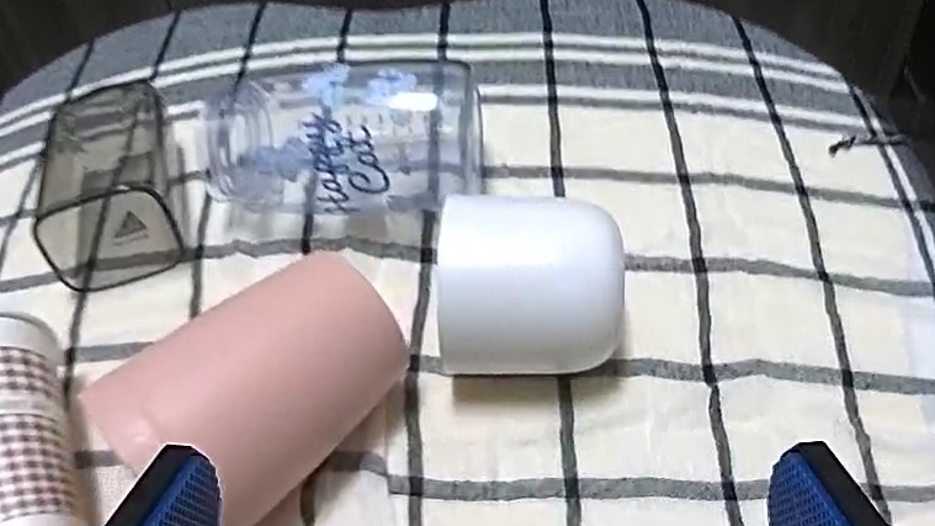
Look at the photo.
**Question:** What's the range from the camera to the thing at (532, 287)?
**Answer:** ~253 mm.

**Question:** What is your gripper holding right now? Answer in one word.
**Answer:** Nothing

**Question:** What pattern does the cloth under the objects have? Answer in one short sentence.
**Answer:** It has a pattern of dark crossing lines on a cream background.

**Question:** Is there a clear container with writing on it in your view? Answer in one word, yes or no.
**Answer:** Yes

